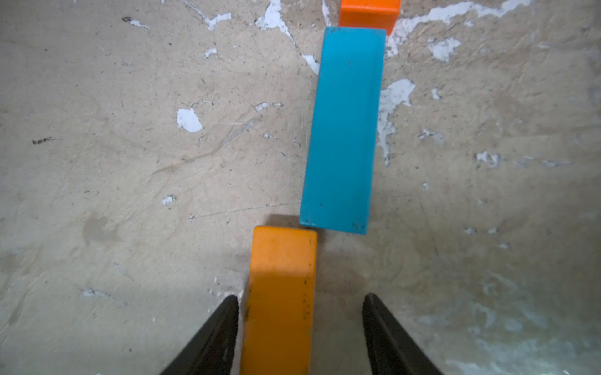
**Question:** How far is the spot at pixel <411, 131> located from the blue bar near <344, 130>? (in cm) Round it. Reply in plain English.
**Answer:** That's roughly 4 cm.

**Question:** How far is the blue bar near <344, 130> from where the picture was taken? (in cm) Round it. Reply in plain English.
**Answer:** It's roughly 9 cm from the lens.

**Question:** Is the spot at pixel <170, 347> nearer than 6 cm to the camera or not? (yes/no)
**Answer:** no

